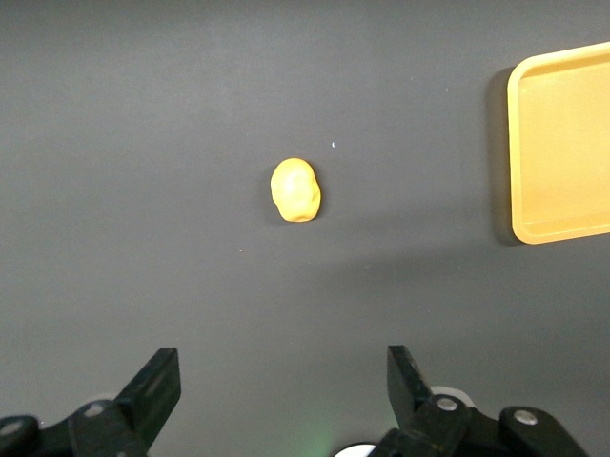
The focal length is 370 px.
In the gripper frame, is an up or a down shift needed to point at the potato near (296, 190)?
up
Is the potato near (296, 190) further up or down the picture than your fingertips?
up
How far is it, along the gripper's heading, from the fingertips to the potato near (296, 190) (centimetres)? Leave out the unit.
35.5
